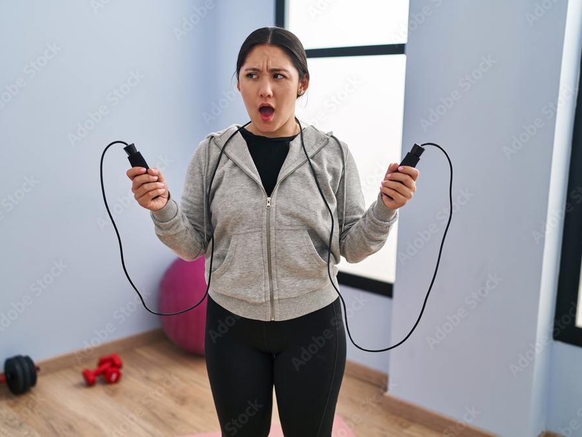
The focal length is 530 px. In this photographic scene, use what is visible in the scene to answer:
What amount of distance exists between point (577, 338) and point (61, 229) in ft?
7.58

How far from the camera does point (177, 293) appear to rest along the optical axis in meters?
2.76

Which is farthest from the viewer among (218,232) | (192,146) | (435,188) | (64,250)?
(192,146)

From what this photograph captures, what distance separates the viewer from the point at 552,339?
207 cm

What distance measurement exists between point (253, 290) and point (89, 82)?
1.86m

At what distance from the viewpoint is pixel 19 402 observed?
7.67ft

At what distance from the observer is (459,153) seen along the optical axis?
6.72 feet

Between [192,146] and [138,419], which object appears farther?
[192,146]

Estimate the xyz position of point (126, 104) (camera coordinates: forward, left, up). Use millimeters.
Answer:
(2783, 865, 597)

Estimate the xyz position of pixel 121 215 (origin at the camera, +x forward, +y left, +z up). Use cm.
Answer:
(286, 92, 2)

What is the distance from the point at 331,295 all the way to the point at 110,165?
1824mm

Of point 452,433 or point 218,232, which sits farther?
point 452,433

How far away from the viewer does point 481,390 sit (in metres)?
2.08

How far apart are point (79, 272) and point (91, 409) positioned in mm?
717

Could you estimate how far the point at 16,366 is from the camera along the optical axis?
2.37m

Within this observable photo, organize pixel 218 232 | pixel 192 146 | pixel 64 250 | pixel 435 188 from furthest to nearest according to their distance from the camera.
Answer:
pixel 192 146
pixel 64 250
pixel 435 188
pixel 218 232

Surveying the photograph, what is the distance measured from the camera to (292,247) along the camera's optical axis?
125 centimetres

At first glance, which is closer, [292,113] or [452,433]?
[292,113]

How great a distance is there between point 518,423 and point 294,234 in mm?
1330

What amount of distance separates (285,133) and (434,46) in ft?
3.42

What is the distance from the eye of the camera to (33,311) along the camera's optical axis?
2.56 meters

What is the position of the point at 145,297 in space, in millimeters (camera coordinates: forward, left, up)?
(3041, 833, -450)

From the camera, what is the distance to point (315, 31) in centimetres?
281
